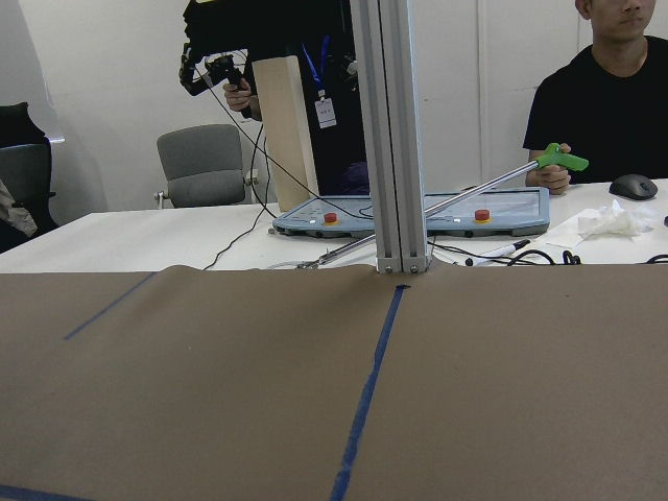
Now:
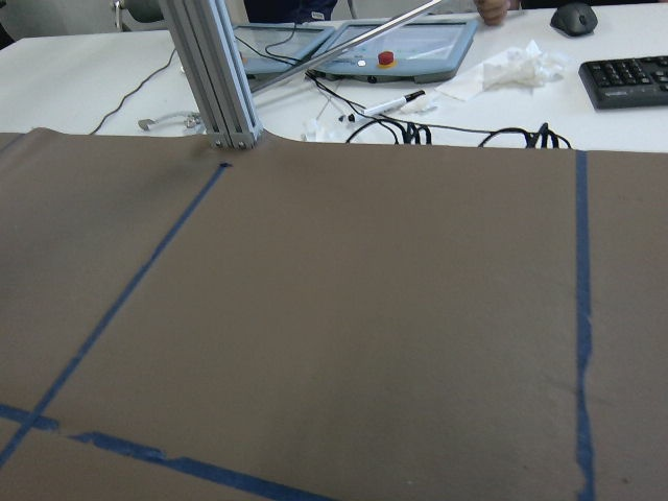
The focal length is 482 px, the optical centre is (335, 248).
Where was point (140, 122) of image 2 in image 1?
hidden
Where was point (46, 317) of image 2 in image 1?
[277, 428]
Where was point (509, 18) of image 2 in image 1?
[569, 189]
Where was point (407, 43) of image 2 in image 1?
[491, 206]
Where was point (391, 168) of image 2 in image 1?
[584, 282]
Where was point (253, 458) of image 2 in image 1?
out of view
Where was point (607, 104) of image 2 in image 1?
out of view
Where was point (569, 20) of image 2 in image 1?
[631, 187]
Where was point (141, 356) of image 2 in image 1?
[426, 460]
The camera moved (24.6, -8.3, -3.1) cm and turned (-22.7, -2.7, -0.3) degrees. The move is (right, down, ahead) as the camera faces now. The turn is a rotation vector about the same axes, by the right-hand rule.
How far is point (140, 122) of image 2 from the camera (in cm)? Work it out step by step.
In image 1: hidden, so can't triangulate
Estimated depth ~ 93.0 cm
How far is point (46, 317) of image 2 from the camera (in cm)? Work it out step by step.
In image 1: (277, 428)
Lens distortion: small
Corrected for the turn = (277, 428) rotated by (22.7, 2.7, 0.3) degrees = (303, 229)
Parallax in x = 303 - 46 = 257 px
Pixels from centre = 303 - 335 = -32 px
Depth = (focal length * move right - pixels from centre * move ahead) / parallax = (482 * 24.6 - (-32) * (-3.1)) / 257 = (11857.2 - 99.2) / 257 = 11758 / 257 = 45.8 cm
